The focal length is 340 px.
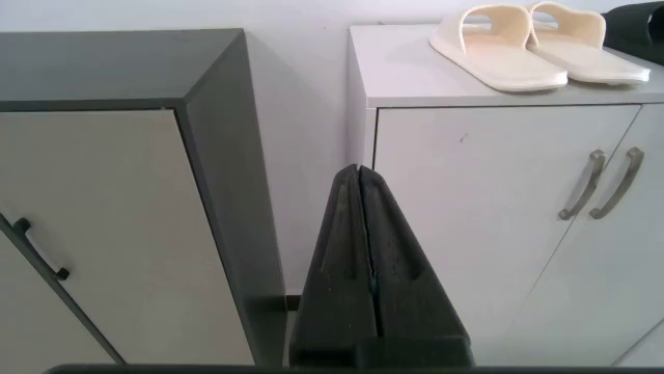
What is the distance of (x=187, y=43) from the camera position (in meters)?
0.437

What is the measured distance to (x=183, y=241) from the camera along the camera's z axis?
0.412m

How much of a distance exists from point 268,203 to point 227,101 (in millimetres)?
287

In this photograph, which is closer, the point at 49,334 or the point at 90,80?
the point at 90,80

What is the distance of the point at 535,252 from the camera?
423mm

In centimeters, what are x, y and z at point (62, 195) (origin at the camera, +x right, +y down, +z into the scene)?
(-29.2, 0.4, 36.7)

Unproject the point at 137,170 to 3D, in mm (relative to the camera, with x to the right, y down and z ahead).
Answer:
(-200, -22, 349)

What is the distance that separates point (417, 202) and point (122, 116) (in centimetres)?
30.5

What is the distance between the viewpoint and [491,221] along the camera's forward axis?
0.390m

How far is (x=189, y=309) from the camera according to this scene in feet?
1.633

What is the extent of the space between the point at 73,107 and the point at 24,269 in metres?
0.274

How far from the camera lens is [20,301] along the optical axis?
47.9cm

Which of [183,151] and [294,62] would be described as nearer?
[183,151]

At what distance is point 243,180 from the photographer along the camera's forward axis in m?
0.515

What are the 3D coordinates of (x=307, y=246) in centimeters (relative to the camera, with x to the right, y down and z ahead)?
(-5.4, 12.8, 79.4)

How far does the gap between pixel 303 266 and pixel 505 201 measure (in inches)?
22.17

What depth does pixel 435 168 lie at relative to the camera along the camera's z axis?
352mm

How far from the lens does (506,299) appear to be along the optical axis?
1.589 ft

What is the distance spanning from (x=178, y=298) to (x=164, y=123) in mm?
279

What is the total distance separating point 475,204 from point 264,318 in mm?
452
